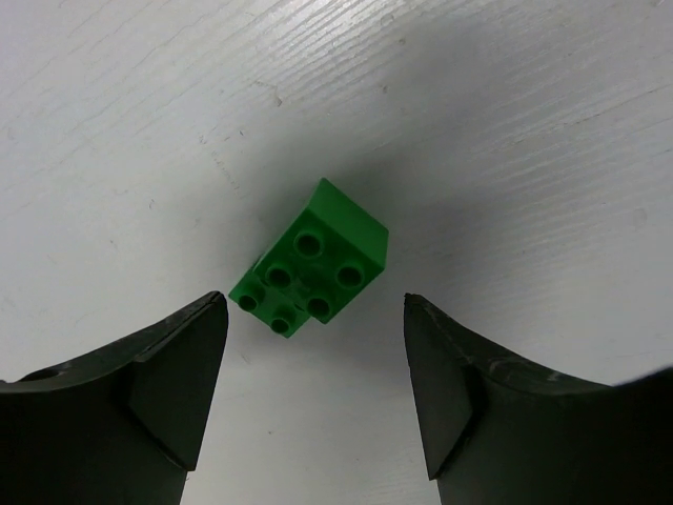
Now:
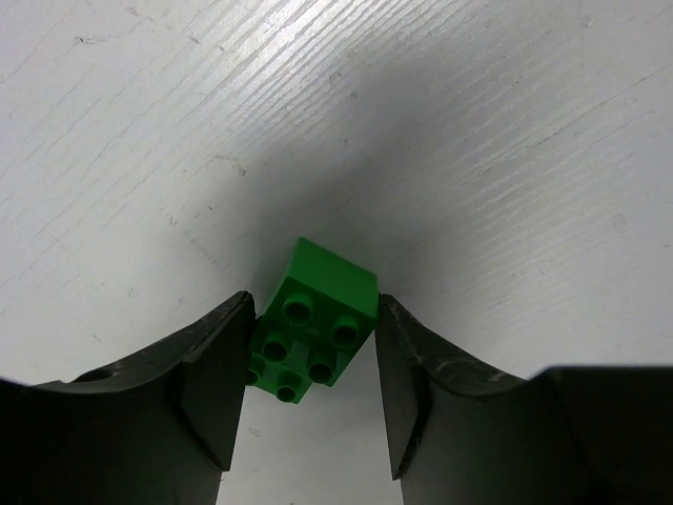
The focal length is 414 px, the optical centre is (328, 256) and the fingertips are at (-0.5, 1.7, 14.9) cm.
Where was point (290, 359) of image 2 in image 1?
[293, 289]
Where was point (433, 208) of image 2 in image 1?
[458, 171]
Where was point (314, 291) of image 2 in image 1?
[328, 229]
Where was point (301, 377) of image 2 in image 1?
[297, 312]
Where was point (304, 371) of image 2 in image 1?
[302, 305]
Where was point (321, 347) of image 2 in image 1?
[324, 283]
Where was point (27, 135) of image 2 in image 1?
[75, 28]
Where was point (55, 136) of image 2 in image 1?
[101, 34]
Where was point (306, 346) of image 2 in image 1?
[310, 280]
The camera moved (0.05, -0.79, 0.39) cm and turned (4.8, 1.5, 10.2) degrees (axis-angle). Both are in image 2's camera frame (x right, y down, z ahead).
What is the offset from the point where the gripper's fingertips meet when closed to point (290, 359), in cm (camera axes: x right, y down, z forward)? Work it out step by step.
Same point in image 1: (293, 289)
Lens distortion: small
With the camera's turn undone = (293, 289) rotated by (-4.8, -1.5, -10.2) degrees = (291, 331)
Shift in y = 331 - 359 = -28 px
Pixels from centre = 331 - 256 = 75 px
Depth = (focal length × move down - pixels from centre × move ahead) / shift = (414 × (-0.79) - 75 × 0.39) / (-28) = (-327.06 - 29.25) / (-28) = -356.31 / (-28) = 12.7 cm
Right of the camera = (x - centre x) × depth / focal length = (290 - 328) × 12.7 / 414 = -1.2 cm
Down from the camera = (y - centre y) × depth / focal length = (359 - 256) × 12.7 / 414 = 3.2 cm
Offset = (right, down, depth) - fingertips = (-1.2, 3.2, 12.7) - (-0.5, 1.7, 14.9) = (-0.7, 1.5, -2.2) cm
If I closed now, would that point be between the fingertips? maybe
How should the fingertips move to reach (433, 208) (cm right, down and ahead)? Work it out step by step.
Same point in image 1: (458, 171)
Lens distortion: small
With the camera's turn undone = (458, 171) rotated by (-4.8, -1.5, -10.2) degrees = (431, 187)
Shift in y = 187 - 208 = -21 px
Pixels from centre = 187 - 256 = -69 px
Depth = (focal length × move down - pixels from centre × move ahead) / shift = (414 × (-0.79) - (-69) × 0.39) / (-21) = (-327.06 - (-26.91)) / (-21) = -300.15 / (-21) = 14.3 cm
Right of the camera = (x - centre x) × depth / focal length = (433 - 328) × 14.3 / 414 = 3.6 cm
Down from the camera = (y - centre y) × depth / focal length = (208 - 256) × 14.3 / 414 = -1.7 cm
Offset = (right, down, depth) - fingertips = (3.6, -1.7, 14.3) - (-0.5, 1.7, 14.9) = (4.1, -3.4, -0.6) cm
If I closed now, would that point be between the fingertips? no
